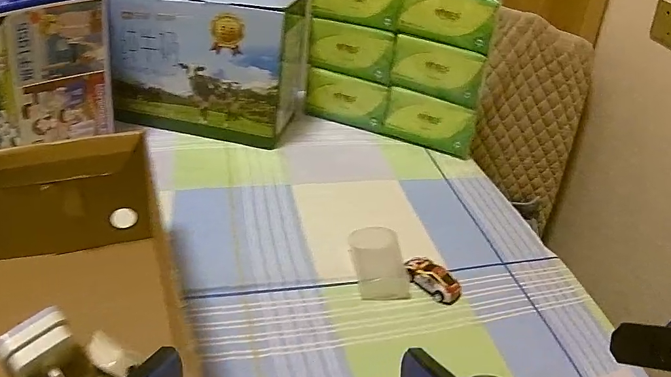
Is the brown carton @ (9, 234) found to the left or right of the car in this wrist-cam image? left
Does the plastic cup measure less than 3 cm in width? nope
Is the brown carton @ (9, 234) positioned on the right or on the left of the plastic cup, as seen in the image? left
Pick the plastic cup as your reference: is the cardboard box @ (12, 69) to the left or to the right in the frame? left
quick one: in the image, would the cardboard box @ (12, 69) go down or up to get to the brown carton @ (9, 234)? down
